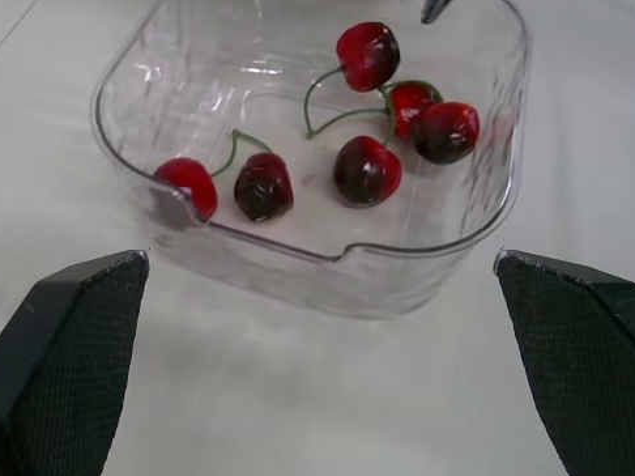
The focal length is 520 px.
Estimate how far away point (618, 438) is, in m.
0.07
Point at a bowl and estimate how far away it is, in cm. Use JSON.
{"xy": [226, 55], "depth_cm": 29.1}
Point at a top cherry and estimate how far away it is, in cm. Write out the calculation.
Position in the image: (369, 49)
Edges: (359, 25), (379, 86)
Size in pixels = √((379 − 359)² + (86 − 25)²) = 64 px
Actual size ≈ 3.0 cm
Distance from the camera = focal length × actual size ÷ size in pixels = 520 × 3.0 ÷ 64 = 24.4 cm
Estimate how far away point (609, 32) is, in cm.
32.9
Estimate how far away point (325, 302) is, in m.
0.22
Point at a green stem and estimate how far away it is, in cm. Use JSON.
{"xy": [238, 136], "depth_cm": 26.9}
